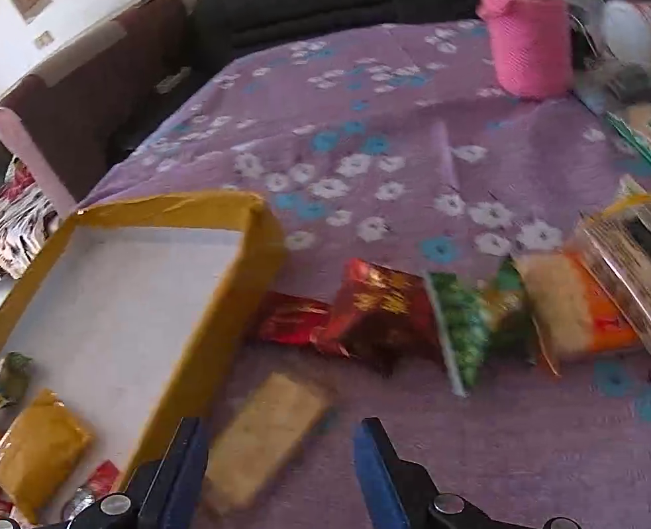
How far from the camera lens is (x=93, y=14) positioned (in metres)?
1.65

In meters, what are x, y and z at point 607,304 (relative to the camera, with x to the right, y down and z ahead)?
(0.138, 0.014, 0.163)

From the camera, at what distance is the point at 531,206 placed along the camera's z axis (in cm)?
24.0

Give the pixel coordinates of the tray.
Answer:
[200,316]

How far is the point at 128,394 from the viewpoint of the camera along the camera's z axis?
221 mm

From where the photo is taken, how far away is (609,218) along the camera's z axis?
17.4 cm

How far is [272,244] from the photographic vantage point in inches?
9.78

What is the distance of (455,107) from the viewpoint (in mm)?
327

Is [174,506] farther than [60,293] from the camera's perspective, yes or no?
No

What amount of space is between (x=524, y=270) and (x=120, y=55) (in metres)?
1.59

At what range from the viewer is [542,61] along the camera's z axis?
297 mm

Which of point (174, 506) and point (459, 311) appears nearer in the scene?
point (174, 506)

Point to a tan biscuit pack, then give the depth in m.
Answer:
(266, 442), 0.174 m

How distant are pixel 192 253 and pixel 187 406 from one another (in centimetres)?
14.5

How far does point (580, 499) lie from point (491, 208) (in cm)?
17.9

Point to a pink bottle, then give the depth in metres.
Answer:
(527, 32), 0.283 metres

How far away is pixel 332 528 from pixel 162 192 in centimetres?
32.0

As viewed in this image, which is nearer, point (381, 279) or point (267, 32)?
point (381, 279)

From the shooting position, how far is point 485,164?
27.4 centimetres

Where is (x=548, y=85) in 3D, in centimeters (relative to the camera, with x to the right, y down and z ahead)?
(20.8, -17.2, 31.2)
